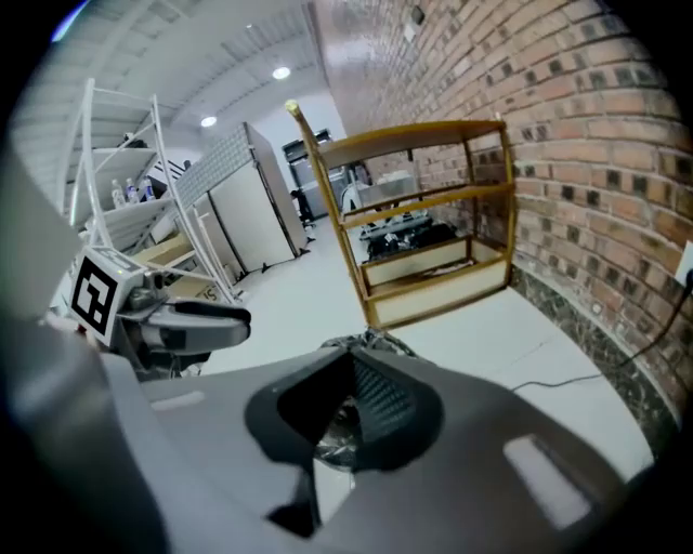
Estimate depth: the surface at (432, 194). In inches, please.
26.2 in
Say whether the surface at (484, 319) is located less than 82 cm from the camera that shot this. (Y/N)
Y
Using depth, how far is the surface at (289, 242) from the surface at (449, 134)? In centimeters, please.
191.8 cm
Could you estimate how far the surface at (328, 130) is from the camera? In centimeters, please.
404.1 cm
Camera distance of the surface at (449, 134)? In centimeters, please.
42.0 cm
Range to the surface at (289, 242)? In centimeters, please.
198.2 cm
